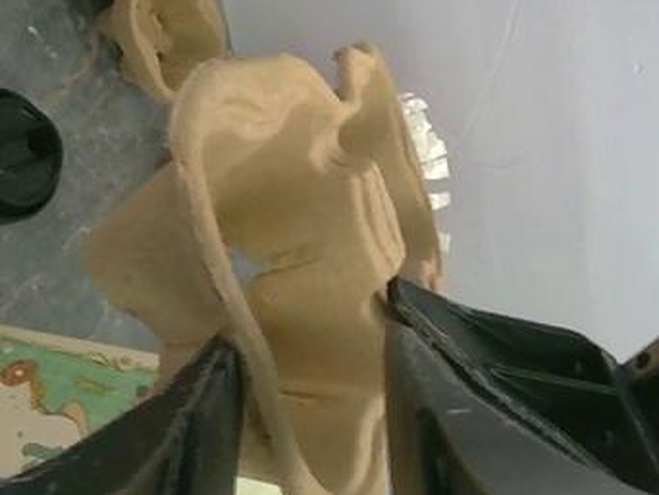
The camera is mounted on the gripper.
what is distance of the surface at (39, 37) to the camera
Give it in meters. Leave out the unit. 0.545
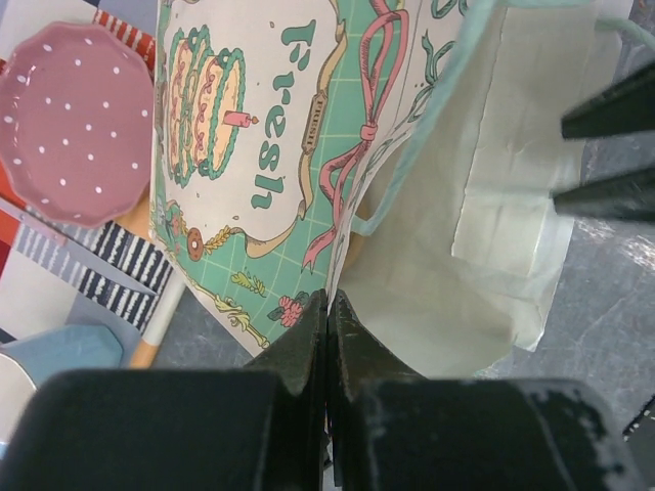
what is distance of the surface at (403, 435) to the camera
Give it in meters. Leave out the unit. 0.031
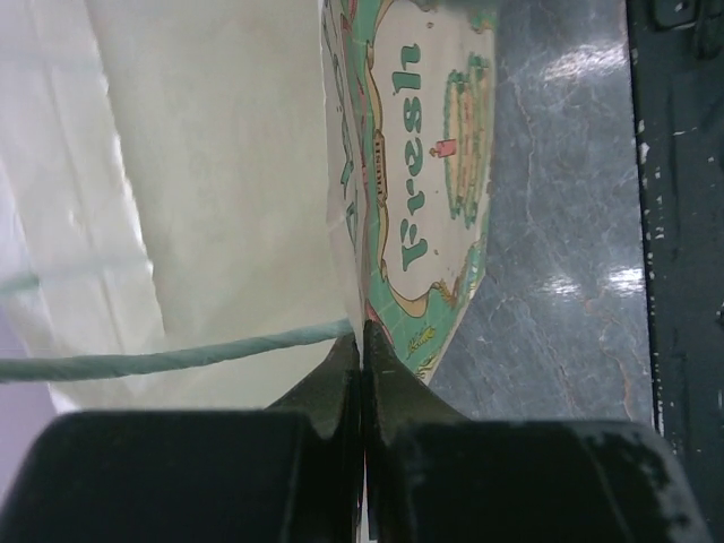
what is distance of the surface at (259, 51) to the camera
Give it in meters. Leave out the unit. 0.322
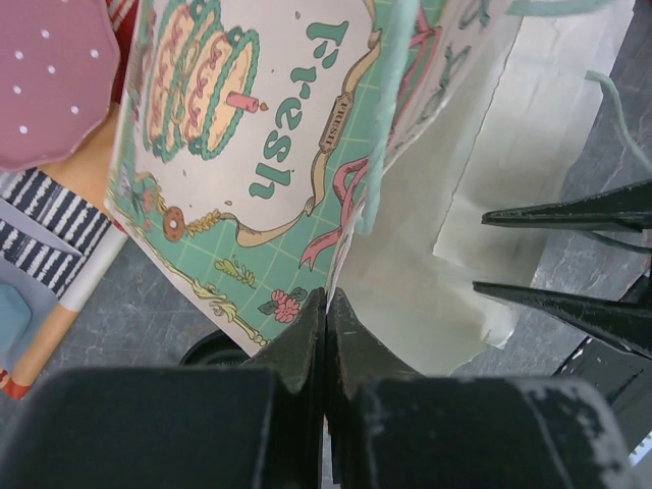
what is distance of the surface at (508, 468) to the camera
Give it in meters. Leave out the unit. 0.029
